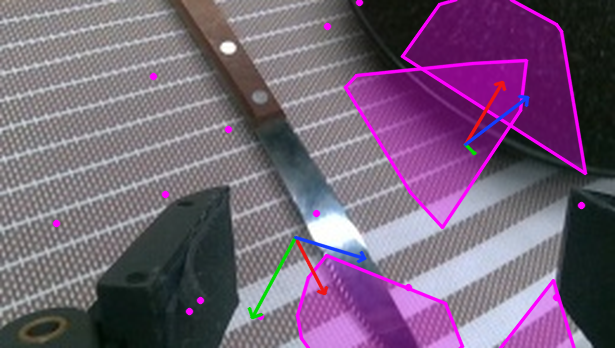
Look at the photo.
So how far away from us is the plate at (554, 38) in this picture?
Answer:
approximately 24.9 cm
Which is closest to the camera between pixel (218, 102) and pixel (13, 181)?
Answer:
pixel (13, 181)
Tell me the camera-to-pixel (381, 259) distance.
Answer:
approximately 18.2 cm
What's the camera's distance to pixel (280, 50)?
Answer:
approximately 22.8 cm
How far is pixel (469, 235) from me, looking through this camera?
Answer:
approximately 19.2 cm
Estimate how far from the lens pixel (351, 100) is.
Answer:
approximately 21.9 cm
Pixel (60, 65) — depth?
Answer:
approximately 20.7 cm
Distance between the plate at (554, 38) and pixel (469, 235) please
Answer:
approximately 12.2 cm
